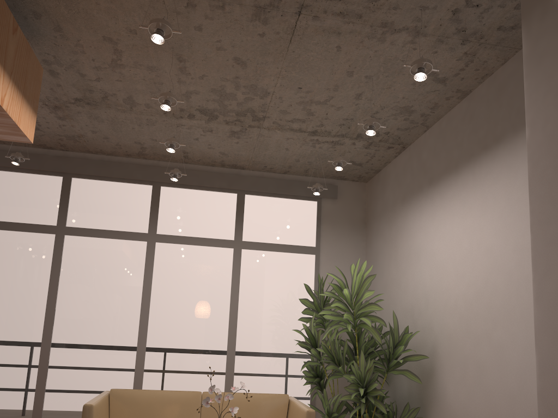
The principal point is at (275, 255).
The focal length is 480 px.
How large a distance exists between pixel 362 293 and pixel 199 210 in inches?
96.0

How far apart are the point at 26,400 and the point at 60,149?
2843mm

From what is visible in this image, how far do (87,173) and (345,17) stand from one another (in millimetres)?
3720

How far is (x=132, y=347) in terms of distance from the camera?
5445 mm

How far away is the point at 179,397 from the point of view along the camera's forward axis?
428cm

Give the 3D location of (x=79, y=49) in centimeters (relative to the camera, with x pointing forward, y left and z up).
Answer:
(359, 146, 154)

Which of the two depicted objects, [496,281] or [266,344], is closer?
[496,281]

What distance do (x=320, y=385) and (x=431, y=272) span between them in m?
1.74

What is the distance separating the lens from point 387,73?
370 centimetres

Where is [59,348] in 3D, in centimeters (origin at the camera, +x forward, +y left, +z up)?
(532, 239, -102)

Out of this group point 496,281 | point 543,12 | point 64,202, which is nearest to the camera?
point 543,12

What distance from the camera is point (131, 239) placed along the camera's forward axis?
5629mm

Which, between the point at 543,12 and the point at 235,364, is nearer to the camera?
the point at 543,12

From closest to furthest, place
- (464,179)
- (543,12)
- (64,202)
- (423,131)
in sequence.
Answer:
(543,12), (464,179), (423,131), (64,202)

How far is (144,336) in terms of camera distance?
548cm

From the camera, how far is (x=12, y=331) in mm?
5261

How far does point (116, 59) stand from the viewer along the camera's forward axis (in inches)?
146

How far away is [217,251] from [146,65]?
2.50 m

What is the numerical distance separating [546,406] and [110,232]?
4848 mm

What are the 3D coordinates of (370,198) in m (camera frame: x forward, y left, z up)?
(6.07, -1.20, 0.72)

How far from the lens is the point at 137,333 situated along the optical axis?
5479mm

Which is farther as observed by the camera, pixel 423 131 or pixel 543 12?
pixel 423 131

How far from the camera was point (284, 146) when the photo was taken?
17.1 ft
